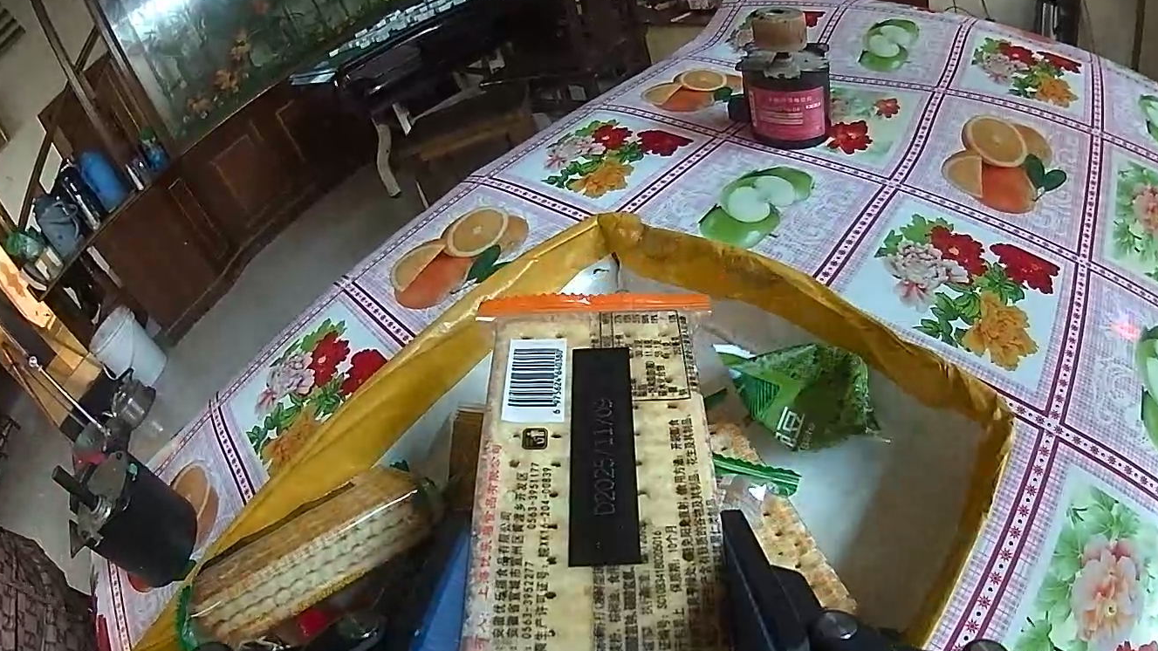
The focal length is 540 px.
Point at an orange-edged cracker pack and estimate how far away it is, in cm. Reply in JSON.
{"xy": [595, 517], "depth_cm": 10.8}
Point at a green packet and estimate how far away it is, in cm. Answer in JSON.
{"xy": [805, 403], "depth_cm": 16.9}
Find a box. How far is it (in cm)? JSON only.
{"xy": [979, 403], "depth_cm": 13.5}
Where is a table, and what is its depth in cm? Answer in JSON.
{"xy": [996, 159], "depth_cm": 24.1}
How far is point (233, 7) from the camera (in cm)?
172.2
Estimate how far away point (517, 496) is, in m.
0.11
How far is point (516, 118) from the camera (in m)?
1.29
